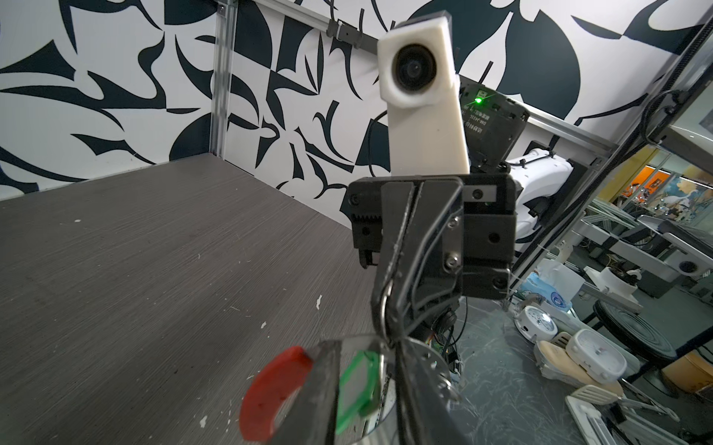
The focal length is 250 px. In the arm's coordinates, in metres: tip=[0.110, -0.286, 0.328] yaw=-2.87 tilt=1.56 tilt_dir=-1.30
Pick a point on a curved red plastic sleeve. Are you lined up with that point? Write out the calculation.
Curved red plastic sleeve: at (280, 377)
Where the gripper would land if lowered vertically: (363, 356)
Offset right in the picture ≈ -0.027 m
Offset up in the picture ≈ -0.001 m
Picture right, in the arm's axes = (cos(yaw), sin(yaw)) = (cos(-2.87), sin(-2.87)) = (-0.963, -0.268)
Picture up, in the arm's axes = (-sin(yaw), cos(yaw)) = (0.268, -0.963)
Move = offset right * picture right + offset up * picture up = -0.027 * (-0.963, -0.268) + (-0.001) * (0.268, -0.963) = (0.026, 0.008) m
New position = tip + move = (0.110, -0.286) + (0.026, 0.008) = (0.136, -0.278) m
Length of the move = sqrt(0.026^2 + 0.008^2) = 0.027 m
Lined up (within 0.02 m)? 0.027 >= 0.02, so no
